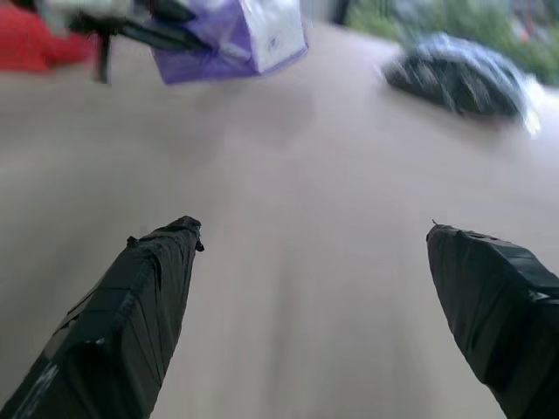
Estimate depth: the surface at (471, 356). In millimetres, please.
roughly 78 millimetres
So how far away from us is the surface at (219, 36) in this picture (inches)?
roughly 10.5 inches
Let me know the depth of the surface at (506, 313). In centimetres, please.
roughly 6.6 centimetres
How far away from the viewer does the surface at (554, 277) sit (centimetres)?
roughly 6.5 centimetres
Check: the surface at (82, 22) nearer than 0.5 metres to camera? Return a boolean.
true
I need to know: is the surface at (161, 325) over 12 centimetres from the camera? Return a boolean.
false
